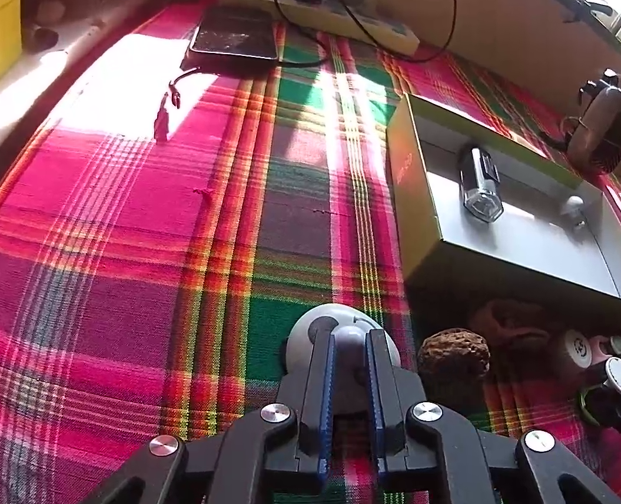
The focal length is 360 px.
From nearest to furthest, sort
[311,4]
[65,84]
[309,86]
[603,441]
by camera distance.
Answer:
1. [603,441]
2. [65,84]
3. [309,86]
4. [311,4]

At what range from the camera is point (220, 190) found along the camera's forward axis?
0.185 meters

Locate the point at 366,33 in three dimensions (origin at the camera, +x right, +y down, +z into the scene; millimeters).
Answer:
(62, -266, 380)

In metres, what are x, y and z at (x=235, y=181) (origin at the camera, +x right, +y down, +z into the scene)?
(-0.041, -0.038, 0.192)

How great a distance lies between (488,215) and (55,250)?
257 millimetres

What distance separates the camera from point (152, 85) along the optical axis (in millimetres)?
224

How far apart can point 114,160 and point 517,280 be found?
0.228 meters

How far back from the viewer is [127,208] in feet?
0.531

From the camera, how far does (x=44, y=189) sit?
15.2 centimetres

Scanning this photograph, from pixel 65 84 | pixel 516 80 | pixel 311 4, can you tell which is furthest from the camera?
pixel 516 80

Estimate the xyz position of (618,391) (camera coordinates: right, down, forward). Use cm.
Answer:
(16.4, 7.8, 13.2)

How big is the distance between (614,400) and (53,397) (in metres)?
0.267

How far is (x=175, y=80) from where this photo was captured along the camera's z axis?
0.746ft

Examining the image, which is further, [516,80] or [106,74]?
[516,80]

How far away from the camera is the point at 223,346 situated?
0.138m

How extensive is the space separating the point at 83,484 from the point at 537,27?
29.84 inches

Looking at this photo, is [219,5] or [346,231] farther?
[219,5]

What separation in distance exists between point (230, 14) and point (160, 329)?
337 millimetres

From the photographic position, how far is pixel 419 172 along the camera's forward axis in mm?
186

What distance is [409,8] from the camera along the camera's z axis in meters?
0.459

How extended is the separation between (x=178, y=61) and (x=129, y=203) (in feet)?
0.512

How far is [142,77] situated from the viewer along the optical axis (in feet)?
0.748

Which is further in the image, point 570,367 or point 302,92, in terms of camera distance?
point 302,92
